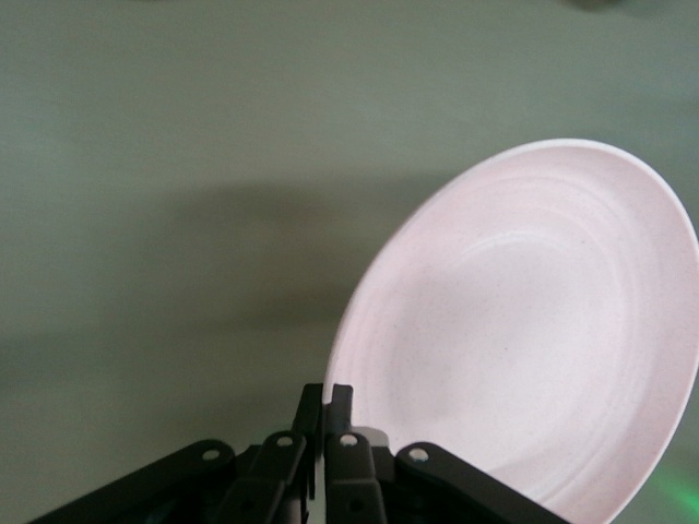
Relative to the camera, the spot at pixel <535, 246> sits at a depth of 17.3cm.
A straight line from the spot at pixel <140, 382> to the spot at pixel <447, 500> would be 26.5cm long.
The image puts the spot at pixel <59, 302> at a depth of 26.8cm.
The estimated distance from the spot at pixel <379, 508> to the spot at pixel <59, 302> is 26.7cm.
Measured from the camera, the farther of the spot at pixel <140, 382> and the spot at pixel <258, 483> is the spot at pixel <140, 382>.
